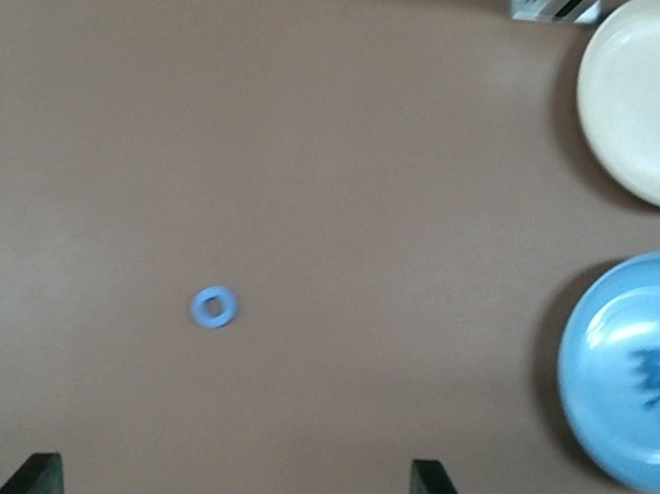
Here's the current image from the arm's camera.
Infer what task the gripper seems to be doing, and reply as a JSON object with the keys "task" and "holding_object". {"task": "possibly reaching to pick up the small ring", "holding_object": false}
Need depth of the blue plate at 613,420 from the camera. About 49.2 cm.
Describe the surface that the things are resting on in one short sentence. They are on a plain, smooth, brownish-grey surface.
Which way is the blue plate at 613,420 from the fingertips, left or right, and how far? Right by 29.4 cm.
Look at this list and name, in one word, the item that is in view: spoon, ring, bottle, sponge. Ring
